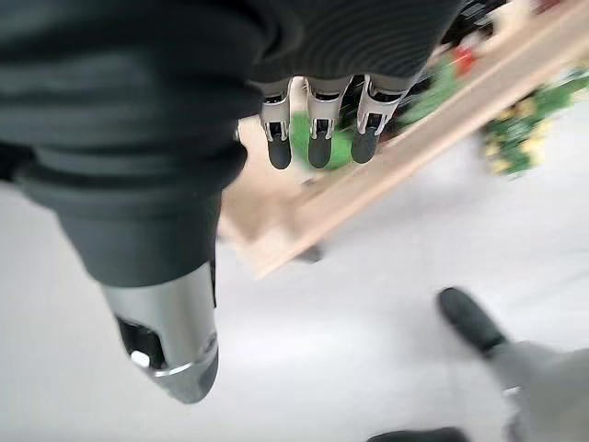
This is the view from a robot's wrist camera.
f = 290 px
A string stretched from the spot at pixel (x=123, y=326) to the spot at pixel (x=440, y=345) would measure 66.9cm.
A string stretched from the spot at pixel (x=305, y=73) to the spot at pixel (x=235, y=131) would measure 4.2cm.
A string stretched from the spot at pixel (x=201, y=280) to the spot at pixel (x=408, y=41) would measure 8.2cm.
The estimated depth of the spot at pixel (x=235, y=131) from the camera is 6.1cm.
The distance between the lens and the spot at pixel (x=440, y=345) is 59.2cm.
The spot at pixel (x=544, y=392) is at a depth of 29.5cm.
